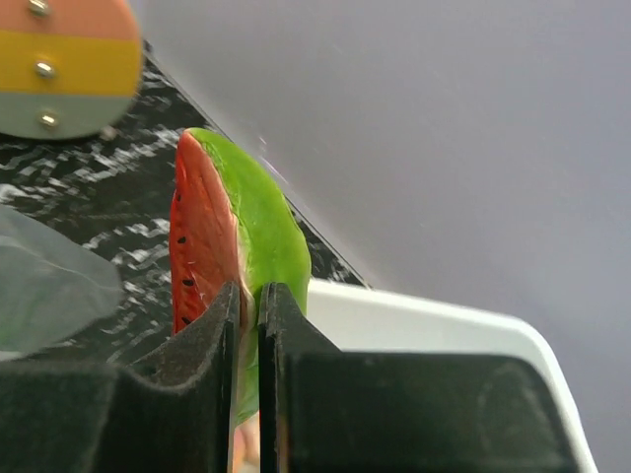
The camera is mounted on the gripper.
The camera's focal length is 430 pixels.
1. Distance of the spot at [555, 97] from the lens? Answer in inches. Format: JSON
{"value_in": 17.2}
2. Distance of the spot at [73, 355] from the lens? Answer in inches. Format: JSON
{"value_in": 16.9}
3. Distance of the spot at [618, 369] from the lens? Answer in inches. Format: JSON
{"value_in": 19.5}
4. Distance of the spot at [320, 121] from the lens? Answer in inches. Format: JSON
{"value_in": 24.6}
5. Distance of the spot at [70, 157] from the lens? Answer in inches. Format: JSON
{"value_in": 22.7}
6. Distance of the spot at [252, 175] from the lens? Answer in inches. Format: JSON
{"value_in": 6.2}
